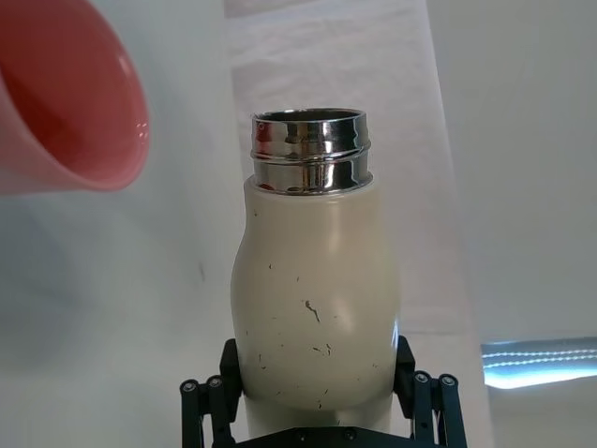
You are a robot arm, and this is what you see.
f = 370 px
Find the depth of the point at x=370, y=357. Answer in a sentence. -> I'd say 13.8 centimetres.
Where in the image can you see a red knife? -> I can't tell, because I don't see any red knife.
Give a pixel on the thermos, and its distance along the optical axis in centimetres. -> x=314, y=298, 12.6 centimetres
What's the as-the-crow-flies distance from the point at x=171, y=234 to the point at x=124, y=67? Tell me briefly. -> About 19.3 centimetres, straight-line.
